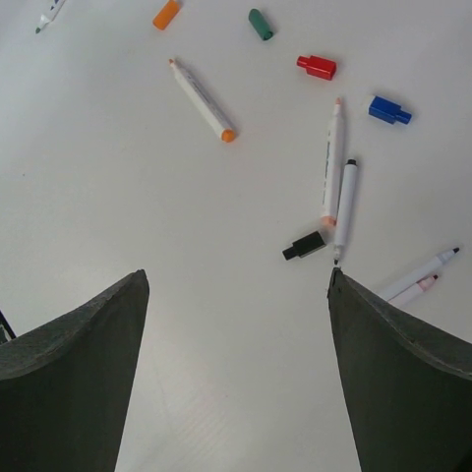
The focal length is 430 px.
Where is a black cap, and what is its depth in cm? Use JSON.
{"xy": [312, 243], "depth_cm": 33.8}
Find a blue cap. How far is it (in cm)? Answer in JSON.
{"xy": [383, 108], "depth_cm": 34.1}
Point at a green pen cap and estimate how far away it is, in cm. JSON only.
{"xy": [260, 24], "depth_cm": 39.4}
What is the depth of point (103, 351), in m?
0.10
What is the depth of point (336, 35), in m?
0.38
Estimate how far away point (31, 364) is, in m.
0.07
